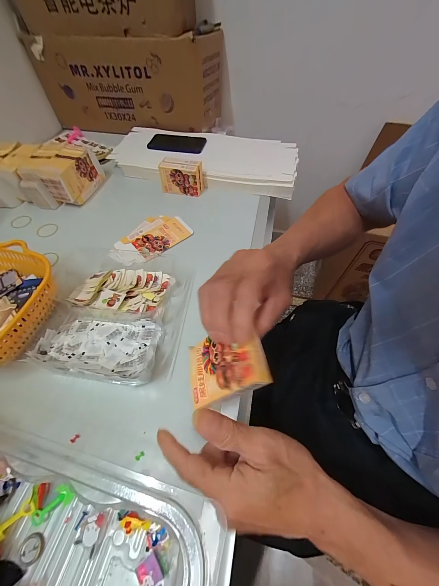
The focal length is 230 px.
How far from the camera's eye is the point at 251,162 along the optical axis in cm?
73.4

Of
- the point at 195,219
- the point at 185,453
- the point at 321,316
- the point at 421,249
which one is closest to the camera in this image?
the point at 185,453

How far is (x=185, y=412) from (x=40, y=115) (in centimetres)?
106.0

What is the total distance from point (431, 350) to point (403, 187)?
18.3 cm

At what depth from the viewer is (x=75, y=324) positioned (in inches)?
15.11

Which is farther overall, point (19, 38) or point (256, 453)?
point (19, 38)

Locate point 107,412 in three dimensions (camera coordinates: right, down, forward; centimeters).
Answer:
(-15.2, 16.2, 31.7)

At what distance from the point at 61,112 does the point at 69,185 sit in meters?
0.51

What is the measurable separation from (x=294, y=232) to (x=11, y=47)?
37.26 inches

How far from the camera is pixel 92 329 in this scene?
374 millimetres

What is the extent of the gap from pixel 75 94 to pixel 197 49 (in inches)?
15.64

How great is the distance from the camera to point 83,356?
13.24 inches

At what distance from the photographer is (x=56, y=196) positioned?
539mm

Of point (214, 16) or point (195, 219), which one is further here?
point (214, 16)

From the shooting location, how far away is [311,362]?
0.42 metres

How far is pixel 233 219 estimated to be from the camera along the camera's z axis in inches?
24.55

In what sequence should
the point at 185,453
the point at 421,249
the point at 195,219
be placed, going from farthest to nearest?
the point at 195,219
the point at 421,249
the point at 185,453

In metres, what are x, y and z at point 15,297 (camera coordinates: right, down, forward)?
(-0.321, 0.007, 0.366)

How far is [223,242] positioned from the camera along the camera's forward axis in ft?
2.16

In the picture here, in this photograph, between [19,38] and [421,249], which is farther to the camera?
[19,38]

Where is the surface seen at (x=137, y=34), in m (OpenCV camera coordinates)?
(-0.211, -0.666, 0.602)

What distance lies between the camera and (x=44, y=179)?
1.651 ft

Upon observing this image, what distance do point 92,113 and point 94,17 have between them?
227 millimetres
